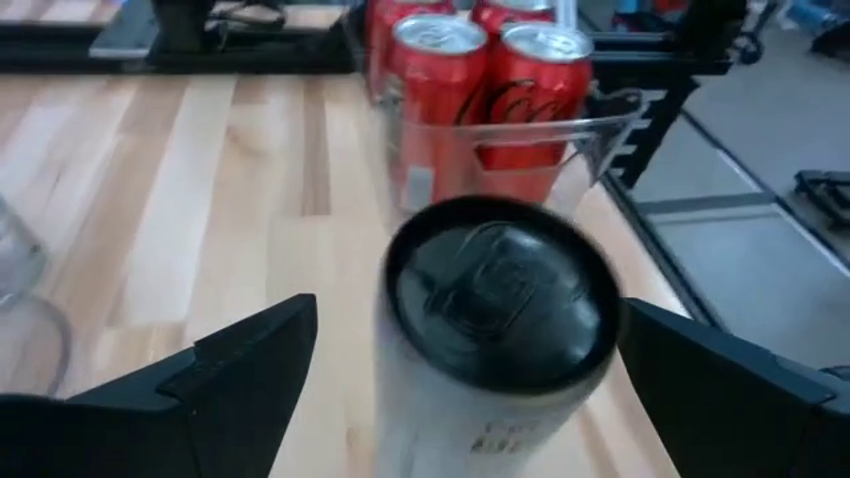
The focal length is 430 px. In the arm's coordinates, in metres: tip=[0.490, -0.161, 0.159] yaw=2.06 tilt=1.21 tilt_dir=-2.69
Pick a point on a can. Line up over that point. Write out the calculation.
Can: at (498, 312)
Going straight down, the gripper lands at: (468, 318)
Error right in the picture ≈ 0.004 m
Error up in the picture ≈ -0.007 m
Picture right, in the arm's axes = (cos(yaw), sin(yaw)) = (cos(2.06), sin(2.06)) = (-0.470, 0.883)
Picture up, in the arm's axes = (-sin(yaw), cos(yaw)) = (-0.883, -0.470)
Move = error right * picture right + error up * picture up = 0.004 * (-0.470, 0.883) + (-0.007) * (-0.883, -0.470) = (0.004, 0.007) m
Target = tip + move = (0.490, -0.161) + (0.004, 0.007) = (0.494, -0.154) m
Length of the move = sqrt(0.004^2 + 0.007^2) = 0.008 m
Lined up already (within 0.02 m)? 0.008 < 0.02, so yes
